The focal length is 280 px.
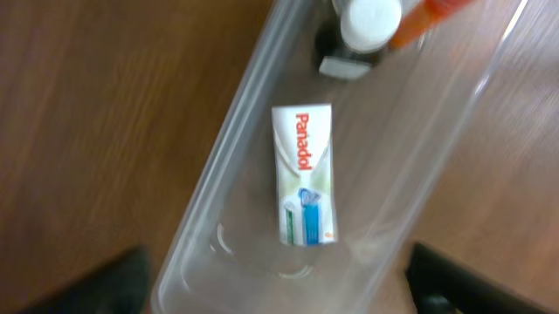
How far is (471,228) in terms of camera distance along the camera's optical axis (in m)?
0.279

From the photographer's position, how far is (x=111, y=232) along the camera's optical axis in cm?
29.2

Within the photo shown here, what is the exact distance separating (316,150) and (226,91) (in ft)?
0.342

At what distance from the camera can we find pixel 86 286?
0.066 m

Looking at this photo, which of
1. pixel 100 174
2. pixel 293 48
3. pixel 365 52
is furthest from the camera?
pixel 100 174

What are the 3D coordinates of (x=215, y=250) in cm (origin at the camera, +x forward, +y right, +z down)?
(29.0, -6.7, 9.6)

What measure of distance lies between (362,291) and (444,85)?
0.219 m

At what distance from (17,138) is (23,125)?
0.58 inches

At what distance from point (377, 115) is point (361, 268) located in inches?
6.07

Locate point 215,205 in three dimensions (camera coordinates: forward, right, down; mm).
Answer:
(285, -65, 48)

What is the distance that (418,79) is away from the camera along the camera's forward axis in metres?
0.264

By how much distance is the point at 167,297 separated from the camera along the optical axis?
0.298 metres

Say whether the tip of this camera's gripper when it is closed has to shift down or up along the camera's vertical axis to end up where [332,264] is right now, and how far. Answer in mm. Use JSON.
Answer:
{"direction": "down", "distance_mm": 75}

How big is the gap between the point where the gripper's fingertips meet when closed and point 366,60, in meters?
0.157

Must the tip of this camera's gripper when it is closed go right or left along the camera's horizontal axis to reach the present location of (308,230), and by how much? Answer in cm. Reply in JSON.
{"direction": "right", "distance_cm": 2.5}

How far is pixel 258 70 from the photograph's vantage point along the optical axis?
0.877 feet

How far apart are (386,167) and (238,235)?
0.162 metres

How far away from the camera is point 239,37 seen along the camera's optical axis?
0.869 ft

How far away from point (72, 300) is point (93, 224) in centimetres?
27.8

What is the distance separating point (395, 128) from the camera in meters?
0.270

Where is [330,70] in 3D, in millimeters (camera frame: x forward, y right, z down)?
(231, 41, -71)

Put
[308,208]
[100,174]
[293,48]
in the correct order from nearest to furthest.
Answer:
1. [308,208]
2. [293,48]
3. [100,174]

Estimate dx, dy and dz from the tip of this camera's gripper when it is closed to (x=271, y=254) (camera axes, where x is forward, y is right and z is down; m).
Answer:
(0.193, -0.009, 0.065)

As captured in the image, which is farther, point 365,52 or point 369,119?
point 369,119

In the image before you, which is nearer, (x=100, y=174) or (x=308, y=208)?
(x=308, y=208)

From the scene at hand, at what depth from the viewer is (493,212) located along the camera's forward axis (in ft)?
0.908

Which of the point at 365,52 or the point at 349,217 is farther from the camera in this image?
the point at 349,217
